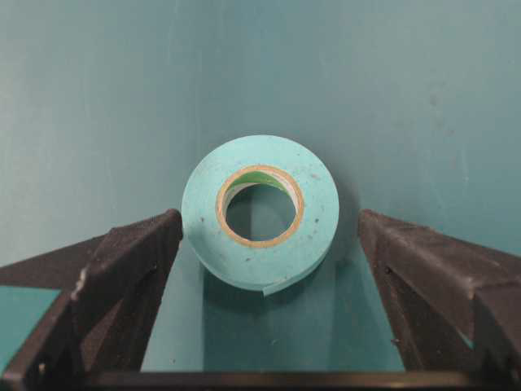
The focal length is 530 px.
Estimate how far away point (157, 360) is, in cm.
17.3
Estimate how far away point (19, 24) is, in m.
0.224
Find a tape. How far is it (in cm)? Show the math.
Position in the image: (266, 266)
Opposite edges: (197, 255), (326, 168)
Apparent size = √((326 - 197)² + (255 - 168)²) = 156 px
Real size ≈ 5.3 cm
Distance from the camera = focal length · real size / apparent size = 530 · 5.3 / 156 = 18.0 cm
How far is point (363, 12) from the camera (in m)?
0.217
